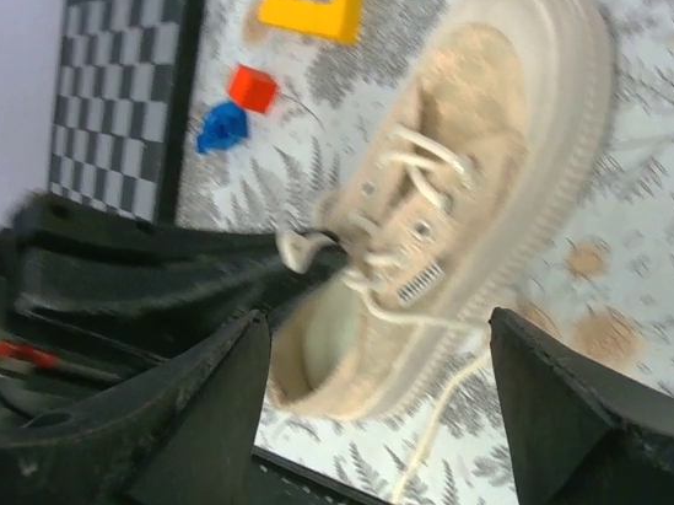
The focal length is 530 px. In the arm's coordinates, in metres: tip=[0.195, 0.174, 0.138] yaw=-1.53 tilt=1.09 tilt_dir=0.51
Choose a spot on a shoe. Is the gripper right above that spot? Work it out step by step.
Shoe: at (451, 208)
Going straight down, the gripper lands at: (572, 301)
Error right in the picture ≈ -0.033 m
Error up in the picture ≈ 0.042 m
Picture right, in the arm's axes = (cos(yaw), sin(yaw)) = (cos(-1.53), sin(-1.53)) = (0.041, -0.999)
Picture up, in the arm's axes = (-sin(yaw), cos(yaw)) = (0.999, 0.041)
Move = error right × picture right + error up × picture up = -0.033 × (0.041, -0.999) + 0.042 × (0.999, 0.041) = (0.041, 0.035) m
Target = tip + move = (0.195, 0.174) + (0.041, 0.035) = (0.236, 0.209) m
Distance to move = √(0.041² + 0.035²) = 0.054 m
Lined up (within 0.02 m)? 0.054 ≥ 0.02, so no
